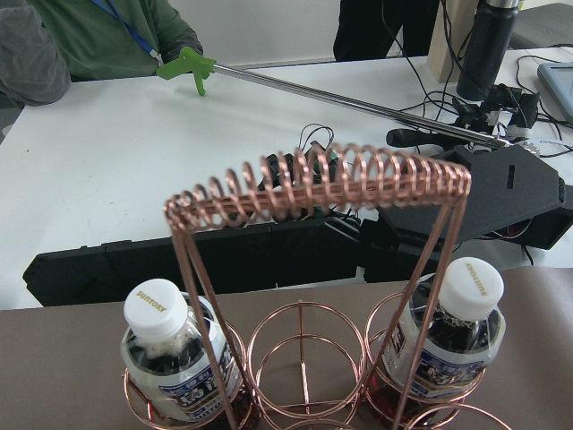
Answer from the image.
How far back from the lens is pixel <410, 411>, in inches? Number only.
12.1
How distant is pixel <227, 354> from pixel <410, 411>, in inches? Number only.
5.8
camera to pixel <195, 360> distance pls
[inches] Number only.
9.3
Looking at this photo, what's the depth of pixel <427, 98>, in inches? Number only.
35.2
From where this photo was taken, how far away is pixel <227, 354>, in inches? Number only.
10.4
